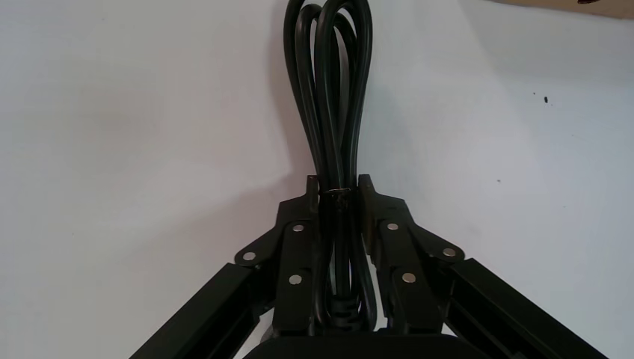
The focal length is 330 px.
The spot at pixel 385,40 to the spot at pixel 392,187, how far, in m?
Approximately 0.080 metres.

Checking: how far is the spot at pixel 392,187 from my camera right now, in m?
I'd say 0.184 metres.

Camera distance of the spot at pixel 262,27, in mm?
Its depth is about 169 millimetres.

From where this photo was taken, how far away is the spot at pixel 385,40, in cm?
Around 17.5 centimetres.

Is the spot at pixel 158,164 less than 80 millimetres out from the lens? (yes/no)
No.

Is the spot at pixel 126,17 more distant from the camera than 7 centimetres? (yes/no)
Yes.

